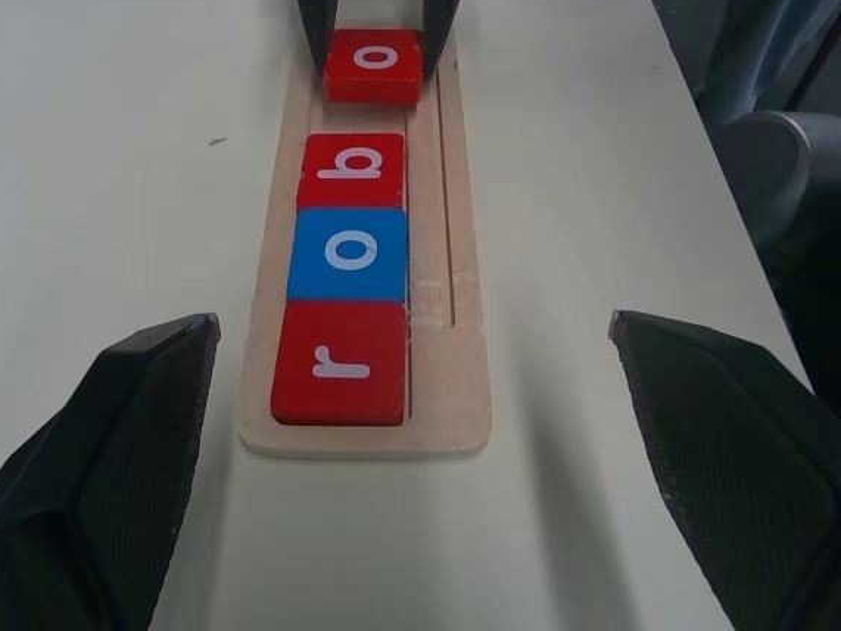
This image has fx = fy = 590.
* **the pale wooden tray at pixel column 449, row 388 breadth:** 6 cm
* **the pale wooden tray at pixel column 449, row 388 distance from lens:** 13 cm
